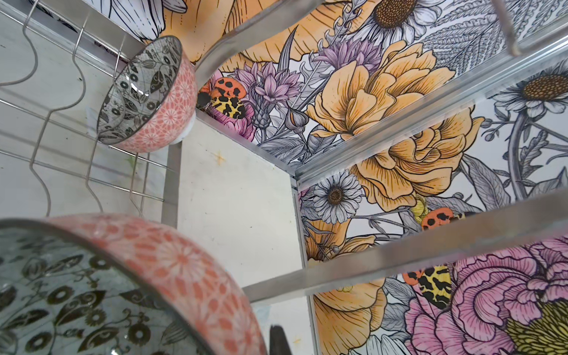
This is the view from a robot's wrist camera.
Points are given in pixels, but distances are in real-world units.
What's the distance between the point at (x=552, y=301) and the point at (x=388, y=296)?
approx. 200 millimetres
I'm trying to tell which is farther from the camera, the point at (x=369, y=153) or the point at (x=388, y=296).
the point at (x=369, y=153)
is the point at (x=552, y=301) further away than 800 millimetres from cam
no
From this vantage point, how far off is the point at (x=436, y=113)?
approx. 508 millimetres
Which is closer to where the photo was taken from, the point at (x=436, y=98) or the point at (x=314, y=162)?
the point at (x=436, y=98)
How far from the camera would you say the point at (x=24, y=352) is?
approx. 88 millimetres
